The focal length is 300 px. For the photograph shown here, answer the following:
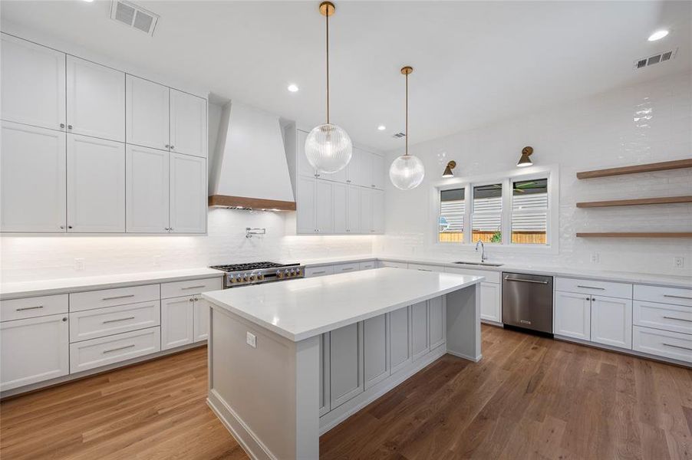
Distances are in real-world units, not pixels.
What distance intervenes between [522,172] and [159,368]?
16.8 feet

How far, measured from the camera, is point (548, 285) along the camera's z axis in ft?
12.0

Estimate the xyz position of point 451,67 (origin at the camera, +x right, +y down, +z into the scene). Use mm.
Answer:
(1070, -1653, 3012)

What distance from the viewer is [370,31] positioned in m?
2.49

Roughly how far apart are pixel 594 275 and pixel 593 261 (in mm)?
511

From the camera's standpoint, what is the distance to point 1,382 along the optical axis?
2.29 meters

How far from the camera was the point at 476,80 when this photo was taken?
3.28 meters

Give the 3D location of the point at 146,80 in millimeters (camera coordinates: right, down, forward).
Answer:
(-2116, -1580, 3145)

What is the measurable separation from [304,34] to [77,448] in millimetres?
3355

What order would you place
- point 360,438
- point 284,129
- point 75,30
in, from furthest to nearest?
point 284,129 → point 75,30 → point 360,438

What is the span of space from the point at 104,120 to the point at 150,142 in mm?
411

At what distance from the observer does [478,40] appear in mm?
2598

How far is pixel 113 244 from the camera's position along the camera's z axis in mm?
3242

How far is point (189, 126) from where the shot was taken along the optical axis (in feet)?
11.4

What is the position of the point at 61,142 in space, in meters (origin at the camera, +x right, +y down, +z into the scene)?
(-2.57, -0.79, 2.69)

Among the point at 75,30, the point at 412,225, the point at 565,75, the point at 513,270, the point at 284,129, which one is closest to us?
the point at 75,30

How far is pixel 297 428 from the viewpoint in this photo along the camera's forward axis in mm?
1457

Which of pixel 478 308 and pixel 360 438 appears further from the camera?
pixel 478 308

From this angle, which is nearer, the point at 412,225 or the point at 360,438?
the point at 360,438

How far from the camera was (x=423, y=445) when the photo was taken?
73.4 inches

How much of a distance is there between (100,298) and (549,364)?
172 inches

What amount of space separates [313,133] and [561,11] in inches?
82.5

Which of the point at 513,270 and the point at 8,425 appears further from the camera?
the point at 513,270
